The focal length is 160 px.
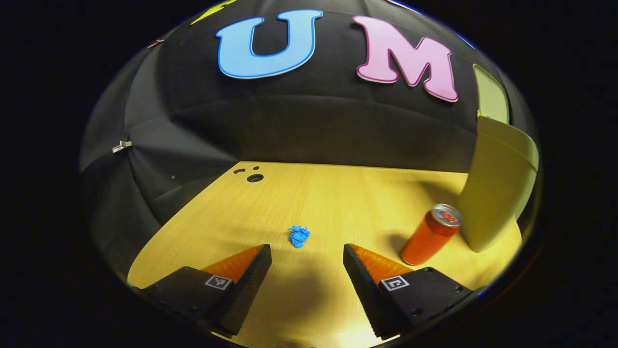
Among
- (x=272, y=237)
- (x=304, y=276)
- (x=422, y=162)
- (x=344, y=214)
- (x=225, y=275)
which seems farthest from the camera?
(x=422, y=162)

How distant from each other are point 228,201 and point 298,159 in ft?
0.895

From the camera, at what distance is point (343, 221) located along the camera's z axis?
0.982 ft

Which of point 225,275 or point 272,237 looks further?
point 272,237

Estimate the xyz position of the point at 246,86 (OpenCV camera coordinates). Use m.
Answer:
(-0.181, -0.312, 0.348)

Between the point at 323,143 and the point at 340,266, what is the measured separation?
0.382 metres

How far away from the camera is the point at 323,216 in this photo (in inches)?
12.34

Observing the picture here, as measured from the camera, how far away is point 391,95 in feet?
1.073

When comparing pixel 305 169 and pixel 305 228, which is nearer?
pixel 305 228

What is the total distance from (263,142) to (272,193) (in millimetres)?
207

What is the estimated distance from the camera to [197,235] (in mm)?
237

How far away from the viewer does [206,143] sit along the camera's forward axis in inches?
18.58

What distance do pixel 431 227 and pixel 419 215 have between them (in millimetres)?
174

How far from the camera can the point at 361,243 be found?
244 millimetres

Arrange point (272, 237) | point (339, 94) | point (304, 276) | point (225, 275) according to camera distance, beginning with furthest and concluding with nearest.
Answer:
point (339, 94) > point (272, 237) > point (304, 276) > point (225, 275)

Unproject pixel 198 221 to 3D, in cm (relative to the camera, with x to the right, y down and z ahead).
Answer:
(-24.9, 10.7, 27.7)

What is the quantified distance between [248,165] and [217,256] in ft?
1.377

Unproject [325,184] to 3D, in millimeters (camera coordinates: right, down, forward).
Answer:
(47, 13, 426)

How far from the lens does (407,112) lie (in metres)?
0.348

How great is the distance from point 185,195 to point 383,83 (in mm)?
848

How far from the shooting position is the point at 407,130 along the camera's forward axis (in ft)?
1.263

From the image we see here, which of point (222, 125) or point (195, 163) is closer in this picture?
point (222, 125)

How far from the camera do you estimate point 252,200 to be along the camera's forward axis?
36.3 cm
